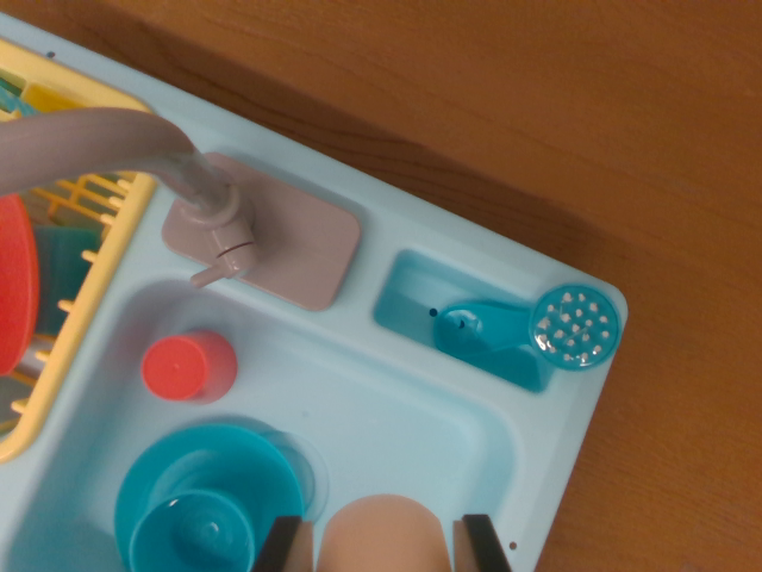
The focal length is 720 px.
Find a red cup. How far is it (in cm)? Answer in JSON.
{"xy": [188, 366], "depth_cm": 34.8}
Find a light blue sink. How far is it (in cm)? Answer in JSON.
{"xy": [393, 404], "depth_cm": 40.7}
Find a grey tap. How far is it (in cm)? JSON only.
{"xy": [214, 221], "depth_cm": 29.0}
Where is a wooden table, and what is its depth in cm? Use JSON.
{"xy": [536, 107], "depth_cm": 46.1}
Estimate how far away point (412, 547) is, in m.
0.147
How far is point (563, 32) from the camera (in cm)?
46.4
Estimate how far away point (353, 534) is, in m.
0.152
